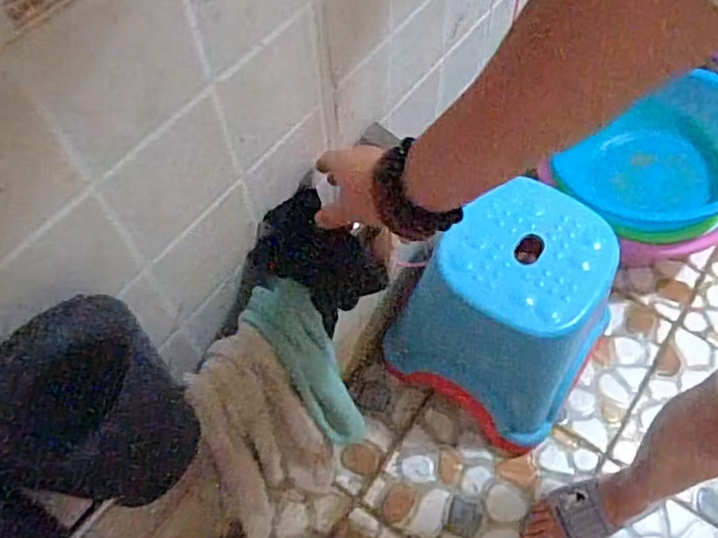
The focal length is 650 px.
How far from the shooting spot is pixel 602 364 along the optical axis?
1.156 m

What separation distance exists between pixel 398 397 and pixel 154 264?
731mm

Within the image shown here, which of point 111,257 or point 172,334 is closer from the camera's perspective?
point 111,257

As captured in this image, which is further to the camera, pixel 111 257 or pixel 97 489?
pixel 97 489

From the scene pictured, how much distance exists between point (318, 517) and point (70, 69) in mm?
876

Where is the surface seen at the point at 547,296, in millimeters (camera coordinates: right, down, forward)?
(259, 38, 879)

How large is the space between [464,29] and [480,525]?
29.65 inches

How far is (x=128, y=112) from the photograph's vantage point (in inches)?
15.23

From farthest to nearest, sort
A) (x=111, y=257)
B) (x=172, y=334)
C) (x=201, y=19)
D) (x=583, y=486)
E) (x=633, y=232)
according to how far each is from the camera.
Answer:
(x=633, y=232) → (x=583, y=486) → (x=172, y=334) → (x=111, y=257) → (x=201, y=19)

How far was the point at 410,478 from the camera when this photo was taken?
1087mm

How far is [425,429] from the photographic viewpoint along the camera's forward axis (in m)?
1.129

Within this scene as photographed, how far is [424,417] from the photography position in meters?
1.138

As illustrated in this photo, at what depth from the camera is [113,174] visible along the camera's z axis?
0.402 m

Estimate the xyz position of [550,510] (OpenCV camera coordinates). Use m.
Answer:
(0.310, 0.392, 1.038)

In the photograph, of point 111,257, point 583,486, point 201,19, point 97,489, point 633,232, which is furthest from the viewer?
point 633,232

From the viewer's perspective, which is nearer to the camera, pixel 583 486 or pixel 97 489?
pixel 97 489

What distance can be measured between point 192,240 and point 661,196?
89.0 centimetres

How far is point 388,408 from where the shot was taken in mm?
1140

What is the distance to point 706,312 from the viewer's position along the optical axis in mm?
1215

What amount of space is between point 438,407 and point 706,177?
24.40 inches

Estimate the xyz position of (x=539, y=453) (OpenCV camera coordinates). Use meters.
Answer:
(0.310, 0.317, 1.100)

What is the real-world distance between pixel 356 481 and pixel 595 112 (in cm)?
85.0

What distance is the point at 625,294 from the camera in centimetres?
122.6
